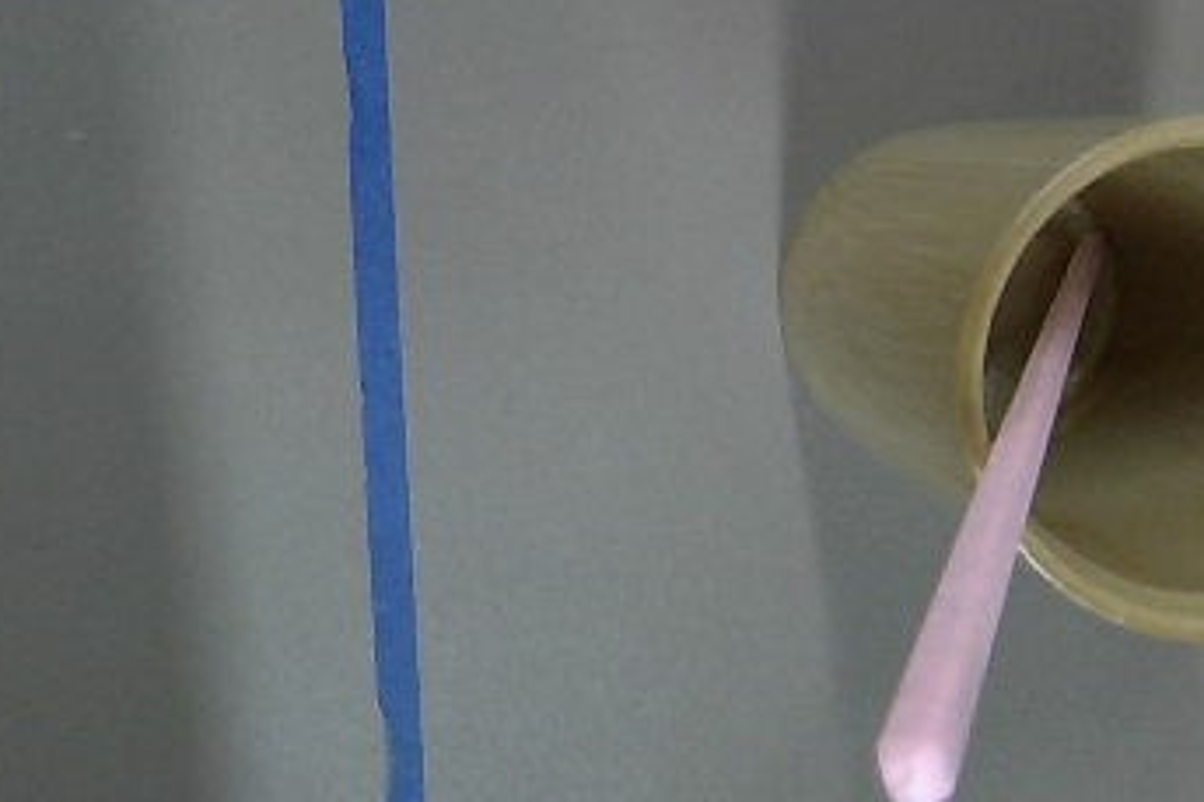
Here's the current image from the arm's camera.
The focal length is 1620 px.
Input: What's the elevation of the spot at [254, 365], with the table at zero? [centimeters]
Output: 0.0
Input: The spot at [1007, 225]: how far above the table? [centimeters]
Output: 12.6
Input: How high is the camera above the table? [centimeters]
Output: 37.4
